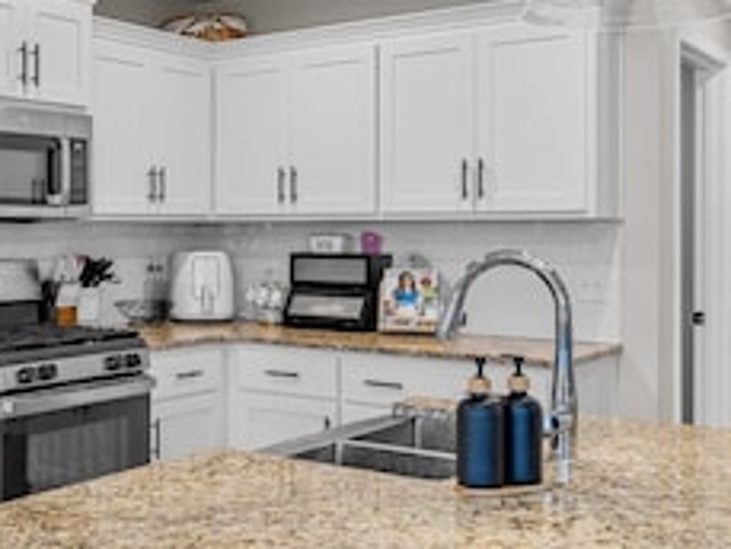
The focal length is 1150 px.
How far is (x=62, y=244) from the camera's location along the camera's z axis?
4.61 meters

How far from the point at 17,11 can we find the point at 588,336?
249 centimetres

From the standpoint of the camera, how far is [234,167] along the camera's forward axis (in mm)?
5055

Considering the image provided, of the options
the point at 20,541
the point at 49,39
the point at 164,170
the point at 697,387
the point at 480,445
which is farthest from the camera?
the point at 697,387

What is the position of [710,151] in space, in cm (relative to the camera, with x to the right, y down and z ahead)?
(150, -56, 560)

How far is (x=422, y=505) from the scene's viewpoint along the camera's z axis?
1831 millimetres

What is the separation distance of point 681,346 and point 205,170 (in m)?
2.10

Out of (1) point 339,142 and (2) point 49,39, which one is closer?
(2) point 49,39

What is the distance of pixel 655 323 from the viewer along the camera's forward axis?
4.58m

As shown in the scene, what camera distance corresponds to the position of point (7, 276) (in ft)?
14.1

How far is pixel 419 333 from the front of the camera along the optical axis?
4.76 meters

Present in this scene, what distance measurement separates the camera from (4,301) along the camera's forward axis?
428 centimetres

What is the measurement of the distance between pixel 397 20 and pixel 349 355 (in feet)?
4.41

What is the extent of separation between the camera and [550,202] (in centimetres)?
444

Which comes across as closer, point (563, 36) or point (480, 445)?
point (480, 445)

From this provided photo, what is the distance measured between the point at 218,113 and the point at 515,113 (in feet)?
4.39

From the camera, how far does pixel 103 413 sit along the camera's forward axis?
12.5 feet

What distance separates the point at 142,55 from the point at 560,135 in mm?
1662

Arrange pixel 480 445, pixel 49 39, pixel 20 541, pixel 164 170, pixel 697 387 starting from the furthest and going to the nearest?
pixel 697 387 → pixel 164 170 → pixel 49 39 → pixel 480 445 → pixel 20 541

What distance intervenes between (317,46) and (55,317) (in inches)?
61.7

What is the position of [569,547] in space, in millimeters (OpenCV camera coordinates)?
(262, 364, 1659)

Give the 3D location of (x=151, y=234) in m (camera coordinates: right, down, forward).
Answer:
(-0.97, -0.18, 5.16)
